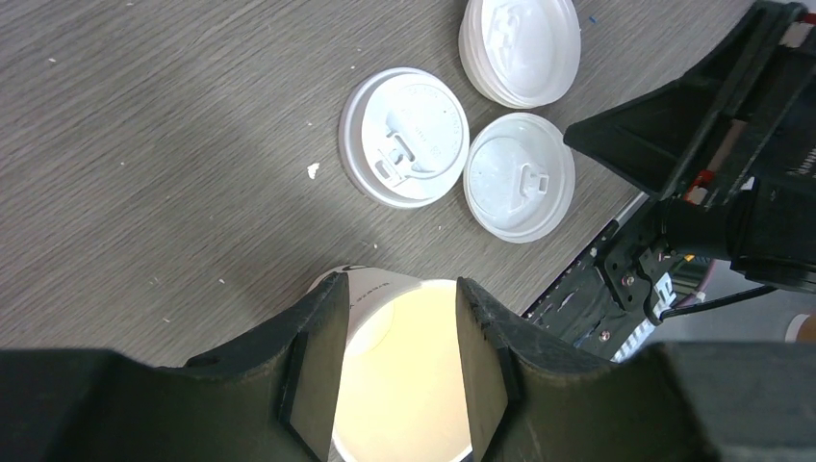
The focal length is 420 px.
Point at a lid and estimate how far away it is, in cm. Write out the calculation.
Location: (520, 167)
Edges: (500, 238), (539, 117)
Apparent size = sqrt((539 - 500)^2 + (238 - 117)^2) = 127 px
Physical size: about 9.4 cm
Distance = focal length * physical size / apparent size = 420 * 9.4 / 127 = 31.1 cm
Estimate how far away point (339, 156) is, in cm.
25.8
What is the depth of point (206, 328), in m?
0.236
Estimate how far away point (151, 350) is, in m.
0.225
